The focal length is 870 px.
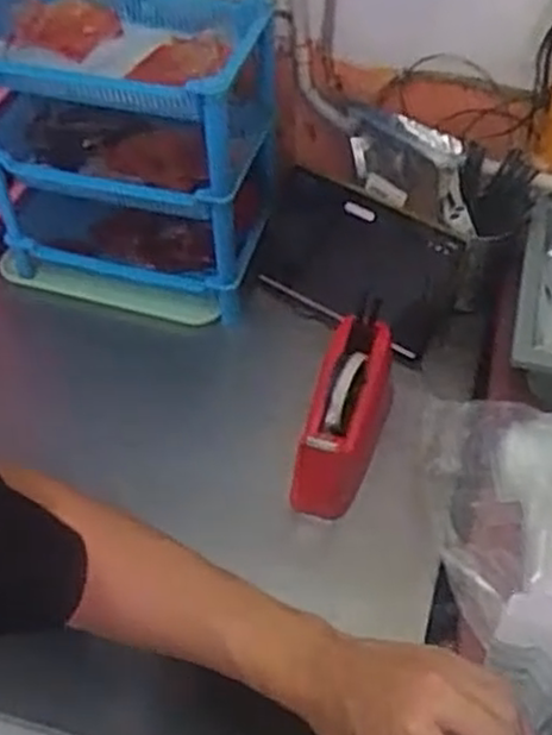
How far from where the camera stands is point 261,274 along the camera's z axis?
1163 mm

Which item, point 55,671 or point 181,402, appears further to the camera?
point 55,671

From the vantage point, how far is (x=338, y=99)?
1.094m

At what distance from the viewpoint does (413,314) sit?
3.634 ft

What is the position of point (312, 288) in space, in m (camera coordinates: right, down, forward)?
(0.048, -0.105, 1.147)

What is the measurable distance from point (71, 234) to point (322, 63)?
1.352 ft

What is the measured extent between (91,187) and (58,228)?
217 mm

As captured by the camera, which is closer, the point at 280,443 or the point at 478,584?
the point at 478,584

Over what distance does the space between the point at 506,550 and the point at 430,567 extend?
0.077m

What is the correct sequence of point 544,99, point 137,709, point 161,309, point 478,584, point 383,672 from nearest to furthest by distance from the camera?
point 383,672 → point 478,584 → point 544,99 → point 161,309 → point 137,709

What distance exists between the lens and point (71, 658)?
52.59 inches

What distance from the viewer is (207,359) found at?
110.7cm

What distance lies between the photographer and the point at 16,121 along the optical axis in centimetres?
105.2

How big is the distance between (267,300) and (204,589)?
2.041ft

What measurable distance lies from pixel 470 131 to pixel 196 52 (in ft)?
1.145

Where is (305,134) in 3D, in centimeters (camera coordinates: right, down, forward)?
(3.9, -30.8, 113.7)

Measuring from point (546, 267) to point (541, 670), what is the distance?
1.987ft

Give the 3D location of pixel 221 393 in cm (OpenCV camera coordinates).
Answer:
(-6.6, 3.1, 108.2)

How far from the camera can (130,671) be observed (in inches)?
52.51

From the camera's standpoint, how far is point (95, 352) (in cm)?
115.1

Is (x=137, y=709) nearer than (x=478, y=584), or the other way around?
(x=478, y=584)

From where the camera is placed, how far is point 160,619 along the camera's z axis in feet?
1.788

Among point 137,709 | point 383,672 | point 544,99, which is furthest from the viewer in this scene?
point 137,709
